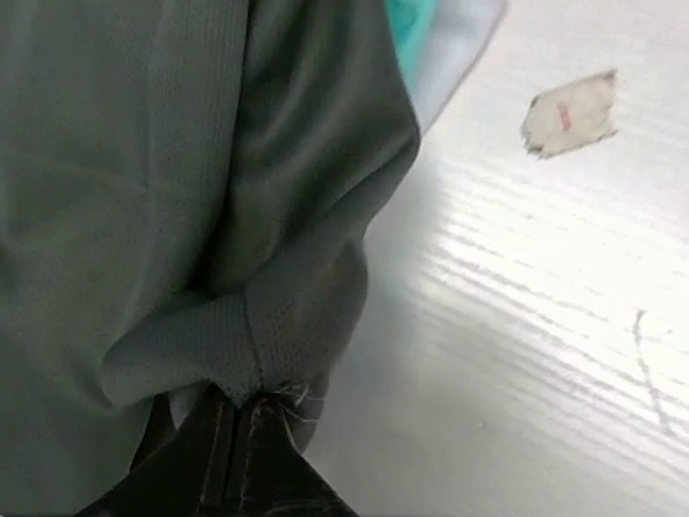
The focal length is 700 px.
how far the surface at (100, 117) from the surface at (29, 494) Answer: 10.9 centimetres.
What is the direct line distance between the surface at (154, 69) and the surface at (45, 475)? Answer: 11.5 centimetres.
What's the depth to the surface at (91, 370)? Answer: 17.2 centimetres.
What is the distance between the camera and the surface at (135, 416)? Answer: 17.3 centimetres.
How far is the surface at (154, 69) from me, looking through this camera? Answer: 15.9 centimetres.
